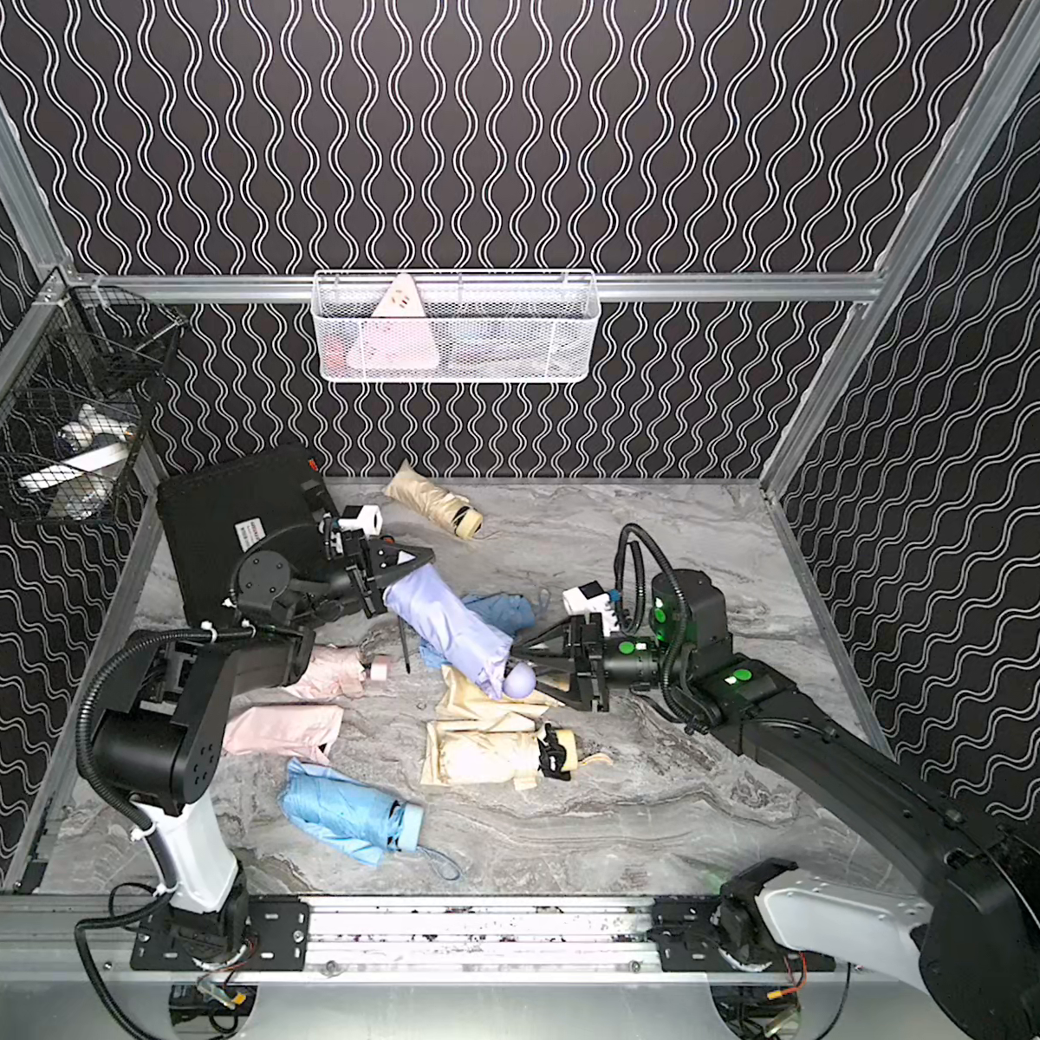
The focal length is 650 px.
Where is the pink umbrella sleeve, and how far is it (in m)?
(298, 731), 0.873 m
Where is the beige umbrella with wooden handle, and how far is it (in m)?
(457, 752), 0.857 m
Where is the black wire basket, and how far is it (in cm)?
(57, 435), 85.8 cm
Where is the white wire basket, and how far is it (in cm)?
(460, 341), 97.5 cm
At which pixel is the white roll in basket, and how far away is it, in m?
(89, 451), 0.772 m
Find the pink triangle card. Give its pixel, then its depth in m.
(378, 345), 0.896 m
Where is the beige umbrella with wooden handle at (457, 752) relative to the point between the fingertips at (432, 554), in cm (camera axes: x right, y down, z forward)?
3.3, 26.3, 6.9
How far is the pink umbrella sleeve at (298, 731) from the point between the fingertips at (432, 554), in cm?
31.2
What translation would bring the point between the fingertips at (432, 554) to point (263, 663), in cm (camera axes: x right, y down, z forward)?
-17.3, 11.1, -12.6
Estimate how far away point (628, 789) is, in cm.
87.2
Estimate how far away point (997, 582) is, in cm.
75.1
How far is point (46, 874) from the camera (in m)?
0.80
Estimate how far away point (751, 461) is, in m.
1.24
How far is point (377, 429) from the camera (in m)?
1.19
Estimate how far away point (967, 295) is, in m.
0.82
